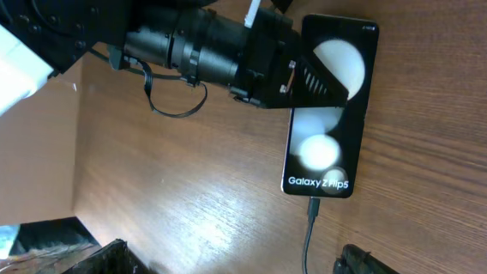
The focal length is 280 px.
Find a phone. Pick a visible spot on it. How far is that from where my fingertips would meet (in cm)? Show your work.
Where the fingertips would meet: at (236, 256), depth ≈ 9.5 cm
Phone: at (326, 128), depth ≈ 26.7 cm
Ahead = object depth - fingertip depth = 26.7 - 9.5 = 17.2 cm
Right of the fingertips ≈ 8.6 cm
Down from the fingertips ≈ -5.9 cm
Distance = √(ahead² + right² + down²) = √(17.2² + 8.6² + (-5.9)²) = 20.1 cm
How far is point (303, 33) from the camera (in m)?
0.265
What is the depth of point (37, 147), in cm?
74.6
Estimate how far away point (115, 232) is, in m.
0.649
